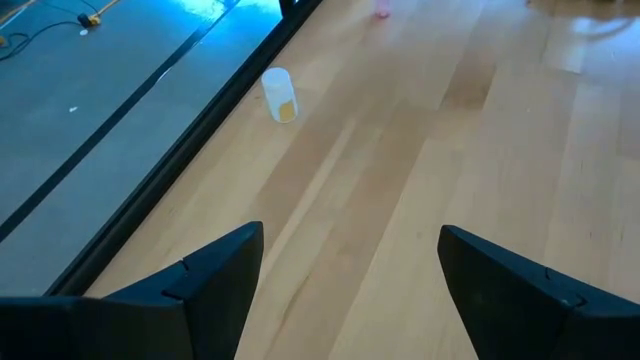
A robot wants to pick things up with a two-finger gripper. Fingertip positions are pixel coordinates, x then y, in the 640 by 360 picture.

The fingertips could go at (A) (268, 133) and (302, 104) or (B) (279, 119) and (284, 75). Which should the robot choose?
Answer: B

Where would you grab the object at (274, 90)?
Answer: [[259, 102], [302, 90]]

